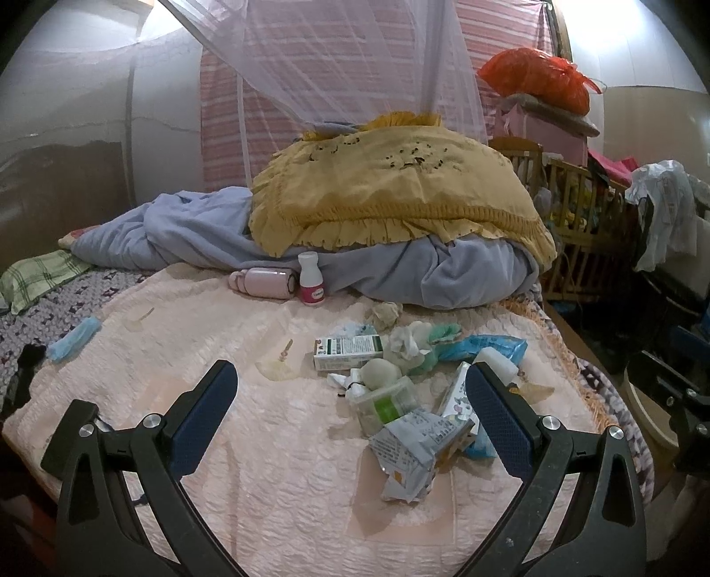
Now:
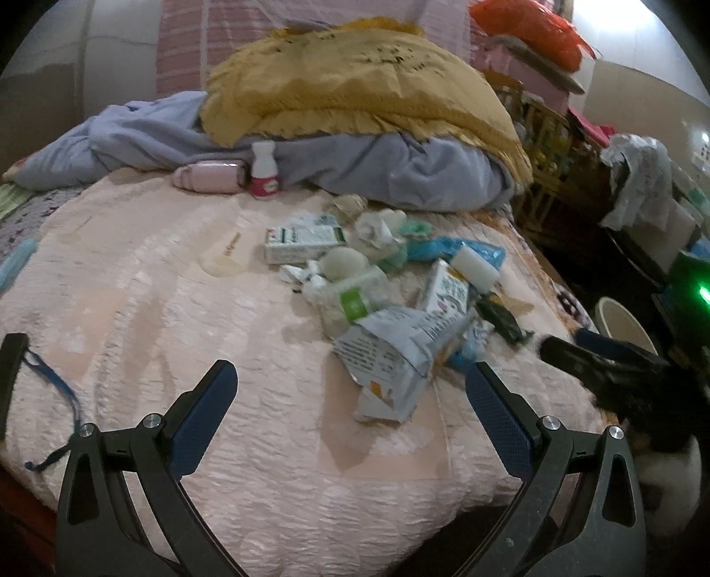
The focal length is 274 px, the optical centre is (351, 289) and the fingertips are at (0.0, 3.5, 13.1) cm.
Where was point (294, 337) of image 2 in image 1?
[337, 435]
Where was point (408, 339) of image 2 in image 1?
[418, 443]
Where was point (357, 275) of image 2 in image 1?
[388, 385]
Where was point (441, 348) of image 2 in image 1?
[442, 450]
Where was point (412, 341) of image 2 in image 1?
[420, 445]
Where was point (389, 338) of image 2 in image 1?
[405, 441]
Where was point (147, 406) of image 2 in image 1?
[215, 480]
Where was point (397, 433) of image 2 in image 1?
[414, 510]
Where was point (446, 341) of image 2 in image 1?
[447, 444]
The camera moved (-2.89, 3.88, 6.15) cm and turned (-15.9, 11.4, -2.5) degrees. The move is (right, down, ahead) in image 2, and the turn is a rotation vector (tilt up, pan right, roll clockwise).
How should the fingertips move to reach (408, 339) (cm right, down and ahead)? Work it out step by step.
Same point in image 1: (418, 443)
Lens distortion: too large to triangulate
Depth ≈ 17.7 cm
Right of the camera = (x − centre x) × depth / focal length = (408 − 351) × 17.7 / 274 = 3.7 cm
Down from the camera = (y − centre y) × depth / focal length = (339 − 289) × 17.7 / 274 = 3.2 cm
Offset = (right, down, depth) − fingertips = (3.7, 3.2, 17.7) − (0.0, 3.5, 13.1) = (3.7, -0.3, 4.6) cm
Would closing now pinch that exact spot? no
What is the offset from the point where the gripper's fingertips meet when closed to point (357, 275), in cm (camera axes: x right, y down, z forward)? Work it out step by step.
Same point in image 1: (388, 385)
Lens distortion: too large to triangulate
Depth ≈ 27.8 cm
Right of the camera = (x − centre x) × depth / focal length = (357 − 351) × 27.8 / 274 = 0.6 cm
Down from the camera = (y − centre y) × depth / focal length = (275 − 289) × 27.8 / 274 = -1.4 cm
Offset = (right, down, depth) − fingertips = (0.6, -1.4, 27.8) − (0.0, 3.5, 13.1) = (0.6, -4.9, 14.7) cm
Would closing now pinch that exact spot? no
